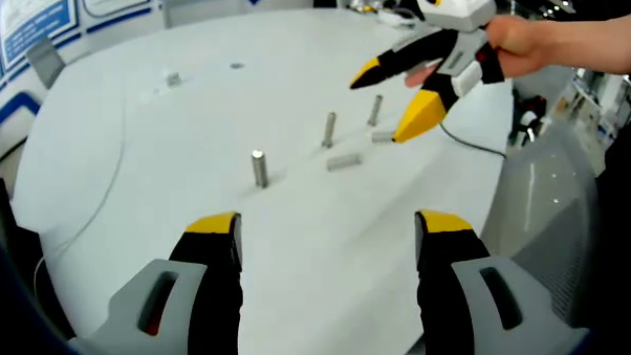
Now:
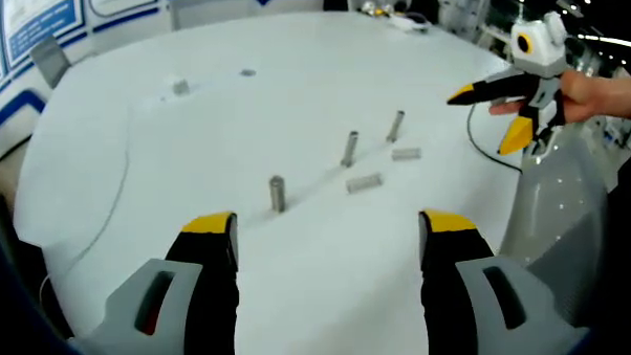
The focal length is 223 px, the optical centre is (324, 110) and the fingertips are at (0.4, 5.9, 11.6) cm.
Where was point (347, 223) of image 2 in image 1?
[327, 198]
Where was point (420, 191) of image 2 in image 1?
[399, 171]
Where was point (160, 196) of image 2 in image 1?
[154, 179]
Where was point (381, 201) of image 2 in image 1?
[360, 180]
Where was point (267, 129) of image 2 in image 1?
[253, 114]
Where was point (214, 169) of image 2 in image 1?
[203, 152]
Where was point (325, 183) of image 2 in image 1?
[306, 161]
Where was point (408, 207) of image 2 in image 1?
[386, 187]
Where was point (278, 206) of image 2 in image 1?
[261, 182]
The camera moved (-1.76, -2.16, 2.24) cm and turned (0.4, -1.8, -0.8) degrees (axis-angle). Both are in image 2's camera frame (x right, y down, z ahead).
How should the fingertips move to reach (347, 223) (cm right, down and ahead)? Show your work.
Same point in image 1: (327, 198)
Lens distortion: too large to triangulate
Depth by eye ≈ 23.7 cm
Right of the camera ≈ 2.7 cm
Down from the camera ≈ 13.3 cm
From the fingertips = (right, down, depth) − fingertips = (2.7, 13.3, 23.7) − (0.4, 5.9, 11.6) = (2.3, 7.4, 12.1) cm
Between the fingers? no
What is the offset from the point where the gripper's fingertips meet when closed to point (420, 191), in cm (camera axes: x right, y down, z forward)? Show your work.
Same point in image 1: (399, 171)
Lens distortion: too large to triangulate
Depth by eye ≈ 28.4 cm
Right of the camera ≈ 13.8 cm
Down from the camera ≈ 11.5 cm
From the fingertips = (right, down, depth) − fingertips = (13.8, 11.5, 28.4) − (0.4, 5.9, 11.6) = (13.4, 5.6, 16.8) cm
Between the fingers? no
